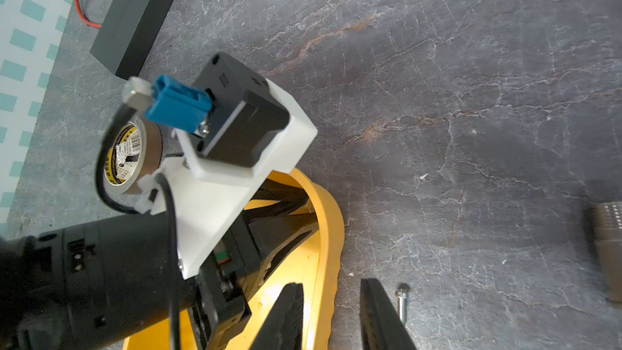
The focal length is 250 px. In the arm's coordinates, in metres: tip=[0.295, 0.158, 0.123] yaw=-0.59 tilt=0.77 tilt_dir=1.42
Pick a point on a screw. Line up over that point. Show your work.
Screw: pixel (403, 289)
Spot straight below the gripper: (389, 259)
Error right in the image ≈ 0.010 m
Error up in the image ≈ -0.020 m
Image right, in the arm's axes = (cos(yaw), sin(yaw)) = (cos(-0.59), sin(-0.59)) = (0.831, -0.556)
Image up, in the arm's axes = (-sin(yaw), cos(yaw)) = (0.556, 0.831)
Move = error right × image right + error up × image up = 0.010 × (0.831, -0.556) + (-0.020) × (0.556, 0.831) = (-0.003, -0.022) m
Goal = tip + move = (0.295, 0.158) + (-0.003, -0.022) = (0.292, 0.136) m
Distance to move = √((-0.003)² + (-0.022)²) = 0.022 m
Lined up already (within 0.02 m)? 0.022 ≥ 0.02, so no
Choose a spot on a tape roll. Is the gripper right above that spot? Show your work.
Tape roll: pixel (136, 151)
Spot straight below the gripper: (389, 259)
Error right in the image ≈ -0.326 m
Error up in the image ≈ 0.109 m
Image right, in the arm's axes = (cos(yaw), sin(yaw)) = (cos(-0.59), sin(-0.59)) = (0.831, -0.556)
Image up, in the arm's axes = (-sin(yaw), cos(yaw)) = (0.556, 0.831)
Move = error right × image right + error up × image up = -0.326 × (0.831, -0.556) + 0.109 × (0.556, 0.831) = (-0.210, 0.272) m
Goal = tip + move = (0.295, 0.158) + (-0.210, 0.272) = (0.085, 0.430) m
Distance to move = √((-0.210)² + 0.272²) = 0.344 m
Lined up (within 0.02 m)? 0.344 ≥ 0.02, so no
